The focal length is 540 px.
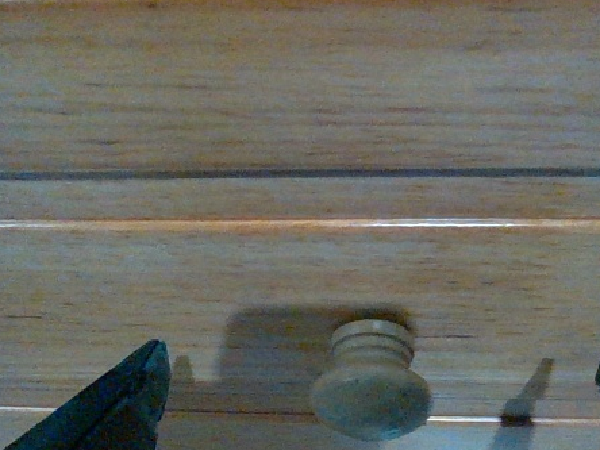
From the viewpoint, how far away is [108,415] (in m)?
0.080

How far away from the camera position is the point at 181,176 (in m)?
0.092

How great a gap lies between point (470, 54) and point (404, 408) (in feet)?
0.211

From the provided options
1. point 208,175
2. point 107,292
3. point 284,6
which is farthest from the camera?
point 107,292

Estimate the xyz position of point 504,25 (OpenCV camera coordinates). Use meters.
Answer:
(0.026, -0.026, 0.069)

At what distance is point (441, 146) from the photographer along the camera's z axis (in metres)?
0.083

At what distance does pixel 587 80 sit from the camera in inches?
2.85

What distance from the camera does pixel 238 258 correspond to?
4.06 inches

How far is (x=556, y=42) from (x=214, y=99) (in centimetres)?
4.8

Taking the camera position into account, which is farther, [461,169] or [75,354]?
[75,354]

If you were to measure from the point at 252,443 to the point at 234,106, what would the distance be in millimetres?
110

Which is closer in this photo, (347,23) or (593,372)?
(347,23)

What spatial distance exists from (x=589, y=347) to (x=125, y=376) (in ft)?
0.306

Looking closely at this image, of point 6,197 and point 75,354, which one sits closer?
point 6,197

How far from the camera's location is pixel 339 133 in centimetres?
8.3

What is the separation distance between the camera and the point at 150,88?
8.0cm

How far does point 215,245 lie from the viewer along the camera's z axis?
3.98 inches

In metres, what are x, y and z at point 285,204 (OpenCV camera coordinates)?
(-0.002, -0.003, 0.094)

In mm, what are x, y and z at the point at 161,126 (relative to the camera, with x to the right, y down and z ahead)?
(-21, -15, 84)

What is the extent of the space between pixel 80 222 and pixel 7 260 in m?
0.020

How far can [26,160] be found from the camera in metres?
0.091

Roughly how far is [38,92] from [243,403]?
8.8cm

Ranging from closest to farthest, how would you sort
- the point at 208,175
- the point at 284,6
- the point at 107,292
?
1. the point at 284,6
2. the point at 208,175
3. the point at 107,292
